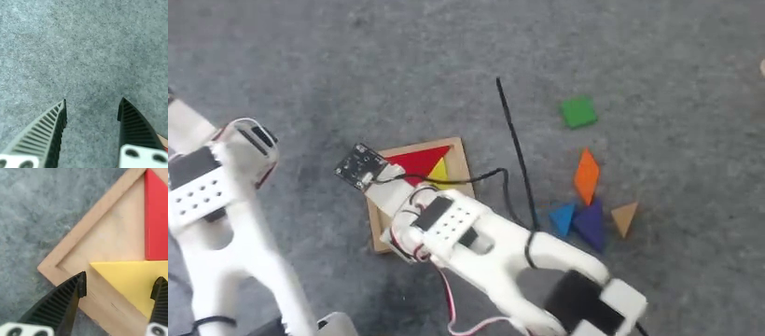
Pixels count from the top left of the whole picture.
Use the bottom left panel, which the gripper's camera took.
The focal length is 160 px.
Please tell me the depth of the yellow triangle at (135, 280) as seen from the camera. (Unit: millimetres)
About 125 mm from the camera.
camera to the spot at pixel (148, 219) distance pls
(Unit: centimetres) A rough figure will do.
Around 12 cm.
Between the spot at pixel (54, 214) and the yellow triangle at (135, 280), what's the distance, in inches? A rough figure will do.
3 in
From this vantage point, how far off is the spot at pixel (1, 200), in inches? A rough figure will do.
Somewhere near 5 in.
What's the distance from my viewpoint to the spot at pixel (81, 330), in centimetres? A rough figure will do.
That's 13 cm.
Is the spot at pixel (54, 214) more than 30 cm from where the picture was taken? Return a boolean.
False
